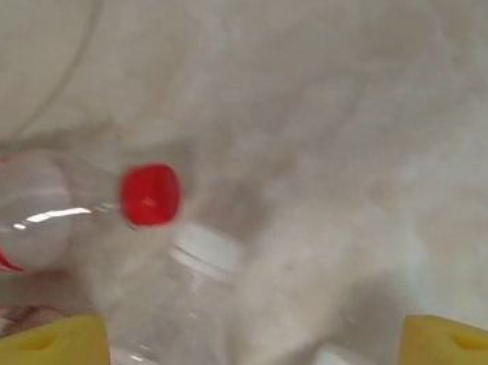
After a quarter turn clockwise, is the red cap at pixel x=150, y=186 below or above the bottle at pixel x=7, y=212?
below

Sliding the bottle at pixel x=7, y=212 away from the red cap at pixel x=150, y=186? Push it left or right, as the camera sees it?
left

